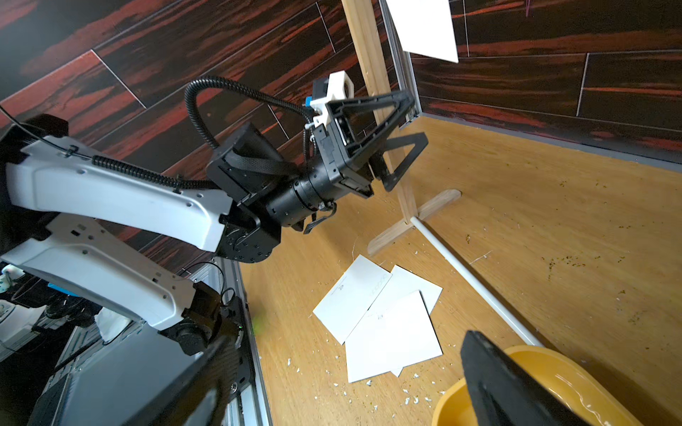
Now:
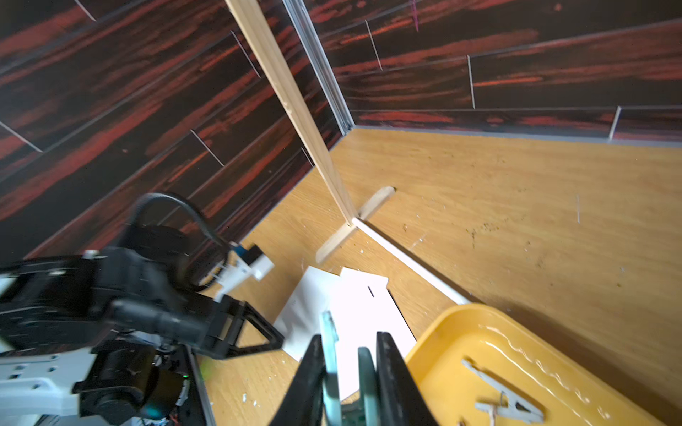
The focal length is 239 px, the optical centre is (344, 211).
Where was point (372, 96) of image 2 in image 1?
[449, 84]
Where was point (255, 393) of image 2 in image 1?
[299, 361]
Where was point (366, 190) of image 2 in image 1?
[428, 188]
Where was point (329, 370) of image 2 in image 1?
moved
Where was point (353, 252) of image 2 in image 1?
[407, 252]
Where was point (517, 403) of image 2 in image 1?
out of view
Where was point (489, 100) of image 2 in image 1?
[601, 109]
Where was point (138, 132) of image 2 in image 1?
[221, 98]
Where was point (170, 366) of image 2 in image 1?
[228, 314]
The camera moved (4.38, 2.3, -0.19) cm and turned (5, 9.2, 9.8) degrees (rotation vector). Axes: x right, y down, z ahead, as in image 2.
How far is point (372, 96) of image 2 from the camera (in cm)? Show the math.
In image 1: (449, 84)
Lens distortion: small, but non-square pixels can throw off triangulation
Estimated depth: about 74.0 cm
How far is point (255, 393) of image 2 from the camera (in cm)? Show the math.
In image 1: (299, 361)
Lens distortion: small, but non-square pixels can throw off triangulation
Estimated depth: about 37.3 cm
